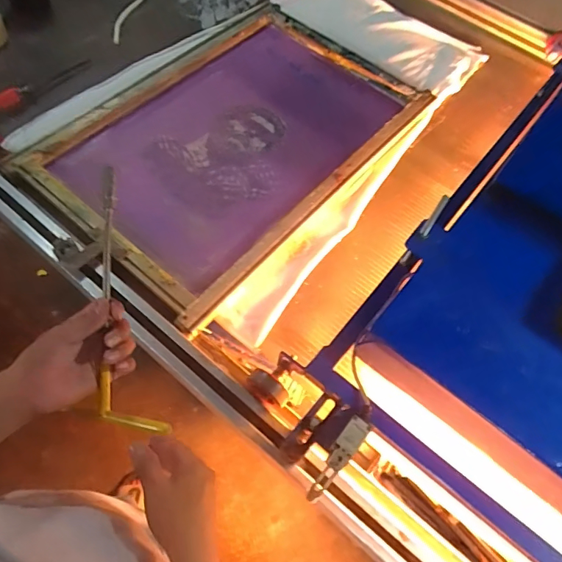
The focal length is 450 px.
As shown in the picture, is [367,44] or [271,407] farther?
[367,44]

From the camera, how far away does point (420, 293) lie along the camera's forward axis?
0.695 m

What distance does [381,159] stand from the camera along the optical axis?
0.955m

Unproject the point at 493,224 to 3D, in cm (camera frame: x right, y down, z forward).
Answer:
(32.4, -8.6, 67.9)

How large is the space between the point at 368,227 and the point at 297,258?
0.172 m

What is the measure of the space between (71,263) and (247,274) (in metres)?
0.293

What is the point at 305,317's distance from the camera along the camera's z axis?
793 mm

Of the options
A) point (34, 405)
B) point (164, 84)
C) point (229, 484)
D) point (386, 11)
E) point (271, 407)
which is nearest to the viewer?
point (34, 405)

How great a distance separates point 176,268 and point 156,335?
0.142m

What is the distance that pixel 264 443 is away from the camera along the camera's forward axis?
2.145ft

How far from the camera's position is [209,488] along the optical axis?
45.1 cm

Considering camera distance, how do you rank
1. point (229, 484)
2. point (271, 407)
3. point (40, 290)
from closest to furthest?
point (271, 407), point (229, 484), point (40, 290)

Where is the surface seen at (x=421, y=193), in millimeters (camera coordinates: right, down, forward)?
(297, -186, 939)

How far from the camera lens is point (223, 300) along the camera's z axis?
761mm

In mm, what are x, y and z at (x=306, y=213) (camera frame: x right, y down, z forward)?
(49, -130, 857)

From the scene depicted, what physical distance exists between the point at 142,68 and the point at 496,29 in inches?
36.46

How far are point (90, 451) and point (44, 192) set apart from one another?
1.702 feet

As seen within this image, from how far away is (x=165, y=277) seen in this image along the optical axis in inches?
29.96

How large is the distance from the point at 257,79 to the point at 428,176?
45.1 cm

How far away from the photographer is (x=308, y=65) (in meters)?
1.108

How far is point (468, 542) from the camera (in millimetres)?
895

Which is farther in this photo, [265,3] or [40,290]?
[40,290]
